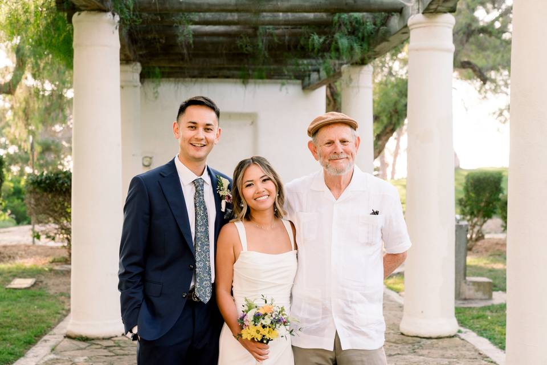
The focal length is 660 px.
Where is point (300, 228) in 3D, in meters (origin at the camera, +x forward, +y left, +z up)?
(3.69, -0.15, -0.26)

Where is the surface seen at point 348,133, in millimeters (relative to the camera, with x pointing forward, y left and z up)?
(3672, -414, 269)

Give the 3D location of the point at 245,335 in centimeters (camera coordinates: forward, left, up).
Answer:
(331, 14, -76)

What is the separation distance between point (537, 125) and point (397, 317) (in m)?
4.83

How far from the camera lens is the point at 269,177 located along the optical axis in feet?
12.0

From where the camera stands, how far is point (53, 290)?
1018 cm

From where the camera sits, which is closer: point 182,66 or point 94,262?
point 94,262

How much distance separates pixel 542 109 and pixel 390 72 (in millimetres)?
11557

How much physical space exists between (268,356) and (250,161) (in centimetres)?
105

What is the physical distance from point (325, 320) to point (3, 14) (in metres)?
5.60

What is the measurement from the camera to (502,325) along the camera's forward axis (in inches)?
319

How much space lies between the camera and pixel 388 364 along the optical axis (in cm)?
620

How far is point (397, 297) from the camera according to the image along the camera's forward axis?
394 inches

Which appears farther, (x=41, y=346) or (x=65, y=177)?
(x=65, y=177)

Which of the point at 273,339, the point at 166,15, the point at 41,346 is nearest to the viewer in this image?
the point at 273,339

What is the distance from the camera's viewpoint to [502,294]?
10461 millimetres

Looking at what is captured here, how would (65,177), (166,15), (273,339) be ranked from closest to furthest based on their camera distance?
(273,339), (166,15), (65,177)

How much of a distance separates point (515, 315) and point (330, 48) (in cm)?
579

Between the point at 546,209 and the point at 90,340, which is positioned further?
the point at 90,340

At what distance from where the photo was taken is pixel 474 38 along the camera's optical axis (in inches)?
567

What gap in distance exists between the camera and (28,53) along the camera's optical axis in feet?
30.1

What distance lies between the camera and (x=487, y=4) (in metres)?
13.9

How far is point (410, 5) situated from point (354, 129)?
4.02m
